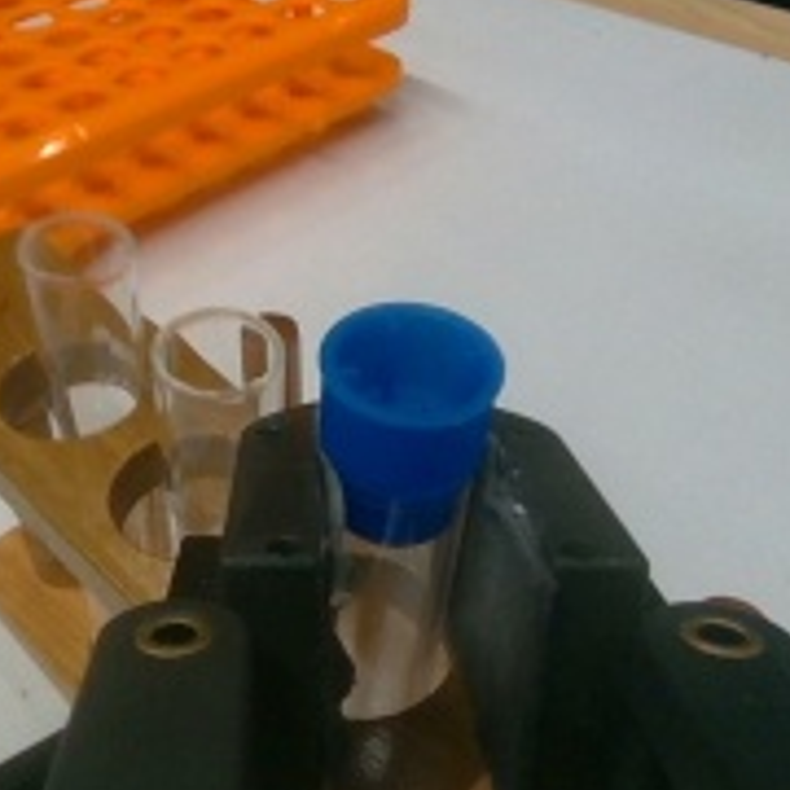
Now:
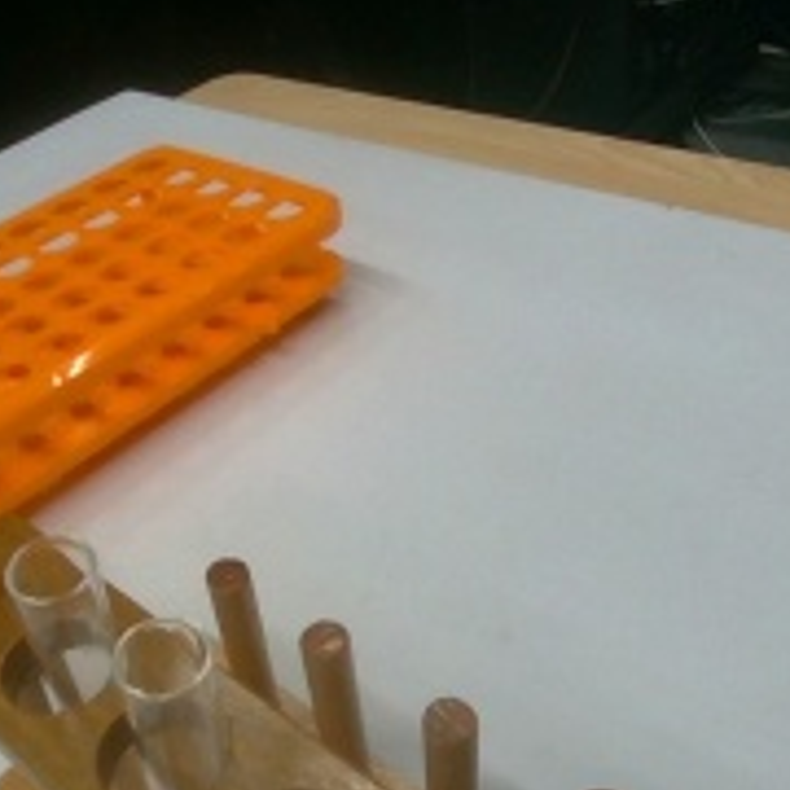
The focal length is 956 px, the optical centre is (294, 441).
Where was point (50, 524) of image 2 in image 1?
hidden
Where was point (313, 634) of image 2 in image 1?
hidden
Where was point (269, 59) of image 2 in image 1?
out of view
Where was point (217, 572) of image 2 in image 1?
[260, 325]
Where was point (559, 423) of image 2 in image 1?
[628, 261]
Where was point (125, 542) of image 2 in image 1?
hidden
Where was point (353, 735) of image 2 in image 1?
hidden
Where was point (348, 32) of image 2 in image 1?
out of view
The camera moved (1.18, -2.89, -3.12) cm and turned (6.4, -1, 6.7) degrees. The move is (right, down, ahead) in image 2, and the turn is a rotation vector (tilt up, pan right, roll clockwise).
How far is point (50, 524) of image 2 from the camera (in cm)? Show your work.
Match in image 1: hidden, so can't triangulate
Estimated depth ~ 33.1 cm
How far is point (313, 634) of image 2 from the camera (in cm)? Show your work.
Match in image 1: hidden, so can't triangulate
Estimated depth ~ 18.5 cm
